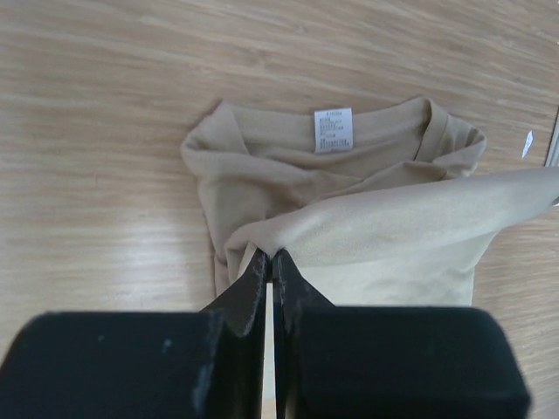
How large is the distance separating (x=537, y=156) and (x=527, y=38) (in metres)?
0.13

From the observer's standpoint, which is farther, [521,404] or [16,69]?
[16,69]

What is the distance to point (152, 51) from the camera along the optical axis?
199mm

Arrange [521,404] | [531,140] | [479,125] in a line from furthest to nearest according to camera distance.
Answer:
1. [531,140]
2. [479,125]
3. [521,404]

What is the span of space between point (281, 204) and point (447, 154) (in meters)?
0.16

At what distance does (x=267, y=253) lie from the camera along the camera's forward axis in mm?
136

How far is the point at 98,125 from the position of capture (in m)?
0.20

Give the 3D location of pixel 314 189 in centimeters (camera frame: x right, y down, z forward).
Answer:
(2.5, -1.6, 25.5)

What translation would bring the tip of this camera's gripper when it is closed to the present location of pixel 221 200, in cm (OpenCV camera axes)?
(-3.4, -2.5, 7.1)

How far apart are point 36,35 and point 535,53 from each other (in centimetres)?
41.4

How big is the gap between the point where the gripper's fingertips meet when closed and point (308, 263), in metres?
0.03

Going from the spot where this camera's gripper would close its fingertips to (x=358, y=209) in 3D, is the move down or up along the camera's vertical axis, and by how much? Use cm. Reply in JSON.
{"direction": "up", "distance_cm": 1.9}

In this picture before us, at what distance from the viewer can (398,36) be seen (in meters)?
0.27

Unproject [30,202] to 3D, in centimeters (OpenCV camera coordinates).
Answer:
(-14.2, -0.5, 19.2)

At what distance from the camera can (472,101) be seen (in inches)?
12.37

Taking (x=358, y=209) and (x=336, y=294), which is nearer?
(x=358, y=209)

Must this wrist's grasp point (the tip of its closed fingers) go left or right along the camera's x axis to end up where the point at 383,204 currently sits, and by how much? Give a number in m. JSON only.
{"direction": "right", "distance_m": 0.054}

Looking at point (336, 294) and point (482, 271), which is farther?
point (482, 271)

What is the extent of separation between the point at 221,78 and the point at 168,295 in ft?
0.50

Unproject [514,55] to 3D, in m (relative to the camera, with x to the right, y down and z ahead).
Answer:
(0.223, -0.148, 0.322)

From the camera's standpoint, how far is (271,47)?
8.91 inches

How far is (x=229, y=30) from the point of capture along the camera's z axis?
0.21 metres

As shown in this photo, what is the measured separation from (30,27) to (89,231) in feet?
0.37

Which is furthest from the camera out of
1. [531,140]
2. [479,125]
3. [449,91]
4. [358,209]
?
[531,140]

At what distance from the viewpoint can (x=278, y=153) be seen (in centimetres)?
24.7

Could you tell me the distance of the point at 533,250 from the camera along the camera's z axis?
0.42 metres

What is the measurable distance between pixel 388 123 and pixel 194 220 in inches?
6.80
